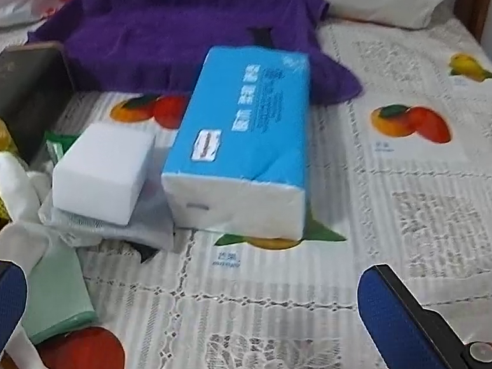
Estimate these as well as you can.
If I poke the purple towel seen at [143, 40] on its left side, will it slide toward the centre of the photo?
Answer:
yes
If the white sponge block seen at [101, 175] is pushed straight away from the blue tissue pack, which way does the white sponge block seen at [101, 175] slide in the image, right or left?
Answer:
left
If the left and right halves of the photo were swapped, would the white sponge block seen at [101, 175] end up in the right half?
Answer:
yes
